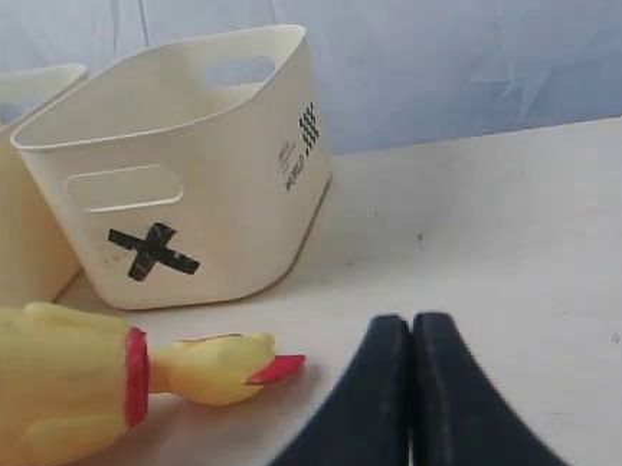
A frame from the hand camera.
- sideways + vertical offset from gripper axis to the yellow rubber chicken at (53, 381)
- To center the yellow rubber chicken at (53, 381) on the tool axis, the gripper moves 16.8 cm to the left and 14.0 cm down.
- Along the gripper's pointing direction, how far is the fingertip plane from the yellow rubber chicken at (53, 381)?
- The yellow rubber chicken at (53, 381) is 18.8 cm ahead.
